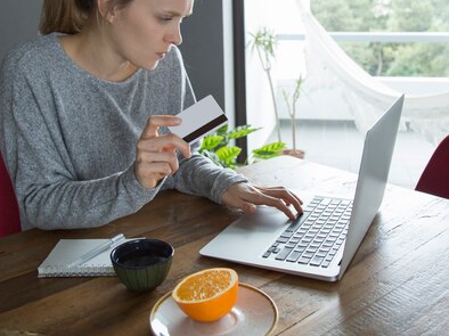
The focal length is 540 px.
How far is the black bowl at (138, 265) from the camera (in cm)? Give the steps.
Edges: (110, 259), (173, 259)
Physical size ≈ 10.1 cm
Size in pixels = 173 − 110 = 63 px
Depth = focal length × physical size / size in pixels = 540 × 10.1 / 63 = 86.6 cm
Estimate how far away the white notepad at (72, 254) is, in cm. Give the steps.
Edges: (37, 268), (112, 267)
Physical size ≈ 13.0 cm
Size in pixels = √((112 − 37)² + (268 − 267)²) = 75 px
Depth = focal length × physical size / size in pixels = 540 × 13.0 / 75 = 93.6 cm
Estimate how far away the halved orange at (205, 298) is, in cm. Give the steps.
Edges: (171, 295), (237, 295)
Physical size ≈ 9.2 cm
Size in pixels = 237 − 171 = 66 px
Depth = focal length × physical size / size in pixels = 540 × 9.2 / 66 = 75.3 cm
